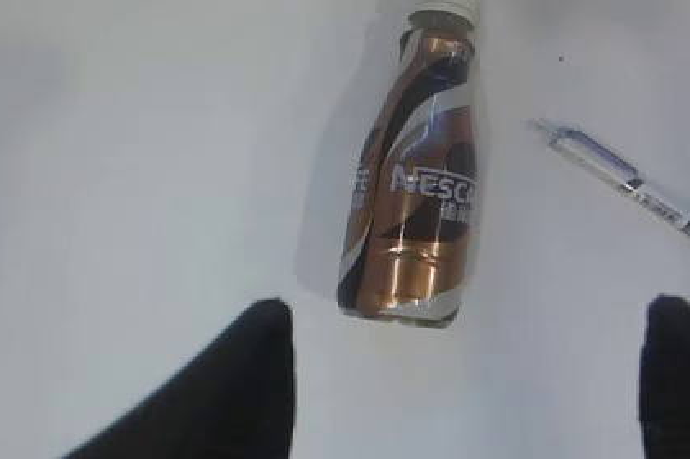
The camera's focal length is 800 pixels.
(1) gripper pushed 10 cm where it points... still short of the coffee bottle? (yes/no)
Solution: Yes
(2) The coffee bottle sits on which side of the fingers, left or right?
Solution: Left
